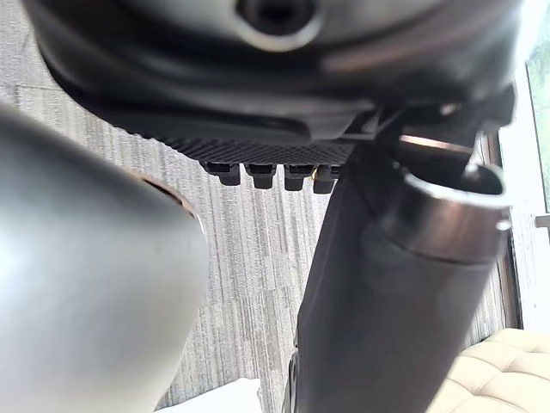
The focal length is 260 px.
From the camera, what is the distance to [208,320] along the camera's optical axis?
1.968 ft

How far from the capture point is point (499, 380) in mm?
745

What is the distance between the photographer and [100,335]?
0.070 meters

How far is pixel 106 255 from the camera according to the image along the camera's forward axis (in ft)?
0.239

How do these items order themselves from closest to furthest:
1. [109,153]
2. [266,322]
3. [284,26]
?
[284,26], [109,153], [266,322]

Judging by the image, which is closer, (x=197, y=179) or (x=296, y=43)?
(x=296, y=43)

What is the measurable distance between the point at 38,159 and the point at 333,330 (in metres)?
0.087

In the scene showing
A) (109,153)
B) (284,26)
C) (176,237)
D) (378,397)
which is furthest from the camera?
(109,153)

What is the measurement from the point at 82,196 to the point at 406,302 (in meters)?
0.088

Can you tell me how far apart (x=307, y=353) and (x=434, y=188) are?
53mm

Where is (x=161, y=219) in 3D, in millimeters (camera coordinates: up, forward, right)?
(0, 106, -52)

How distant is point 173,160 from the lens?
57.7 cm

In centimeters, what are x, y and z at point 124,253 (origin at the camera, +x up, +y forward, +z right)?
(-1.0, 8.0, -5.1)

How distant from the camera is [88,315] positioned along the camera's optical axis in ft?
0.217

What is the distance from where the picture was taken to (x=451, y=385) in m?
0.749

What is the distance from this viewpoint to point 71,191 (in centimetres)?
7.0

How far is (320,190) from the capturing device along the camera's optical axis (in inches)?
4.49

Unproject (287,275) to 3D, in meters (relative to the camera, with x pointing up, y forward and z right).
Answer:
(-0.152, 0.701, 0.004)

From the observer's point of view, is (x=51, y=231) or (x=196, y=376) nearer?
(x=51, y=231)

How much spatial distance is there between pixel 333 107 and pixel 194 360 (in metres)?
0.668

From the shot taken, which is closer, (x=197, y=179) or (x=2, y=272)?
(x=2, y=272)

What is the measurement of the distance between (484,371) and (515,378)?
78 millimetres

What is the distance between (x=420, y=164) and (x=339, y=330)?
41 millimetres
